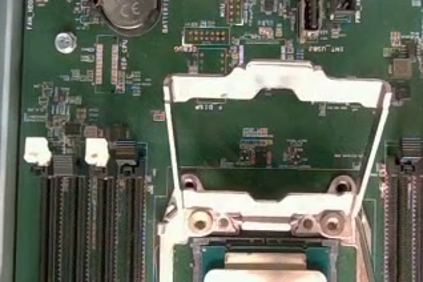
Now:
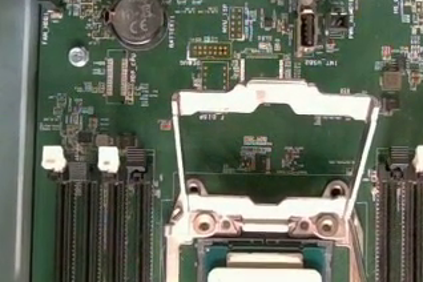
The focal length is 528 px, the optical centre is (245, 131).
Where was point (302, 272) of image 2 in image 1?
[306, 273]
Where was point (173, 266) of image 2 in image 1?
[167, 268]
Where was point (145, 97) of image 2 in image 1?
[137, 86]
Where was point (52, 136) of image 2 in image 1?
[37, 127]
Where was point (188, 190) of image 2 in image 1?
[182, 186]
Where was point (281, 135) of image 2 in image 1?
[283, 126]
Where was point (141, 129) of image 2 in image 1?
[133, 120]
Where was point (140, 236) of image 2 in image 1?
[131, 235]
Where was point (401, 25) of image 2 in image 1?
[411, 9]
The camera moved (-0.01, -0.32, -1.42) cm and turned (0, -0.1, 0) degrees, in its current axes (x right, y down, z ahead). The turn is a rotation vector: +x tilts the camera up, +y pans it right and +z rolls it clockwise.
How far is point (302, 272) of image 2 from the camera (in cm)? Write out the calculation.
In image 1: (306, 273)
Lens distortion: small
With the camera's turn undone = (306, 273) rotated by (0, 0.1, 0) degrees = (307, 273)
Parallax in x = 307 - 302 = 5 px, too small to triangulate
Estimated depth ≈ 19.5 cm
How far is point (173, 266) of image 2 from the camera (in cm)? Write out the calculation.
In image 1: (167, 268)
Lens distortion: small
With the camera's turn undone = (167, 268) rotated by (0, 0.1, 0) degrees = (168, 268)
Parallax in x = 168 - 173 = -5 px, too small to triangulate
Estimated depth ≈ 20.2 cm
